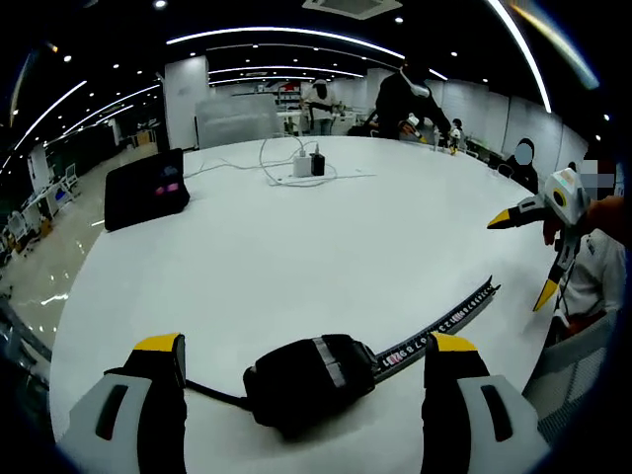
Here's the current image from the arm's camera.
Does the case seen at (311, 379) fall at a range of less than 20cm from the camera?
yes
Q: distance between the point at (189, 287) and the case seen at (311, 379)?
Roughly 21cm.
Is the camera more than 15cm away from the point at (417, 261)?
yes
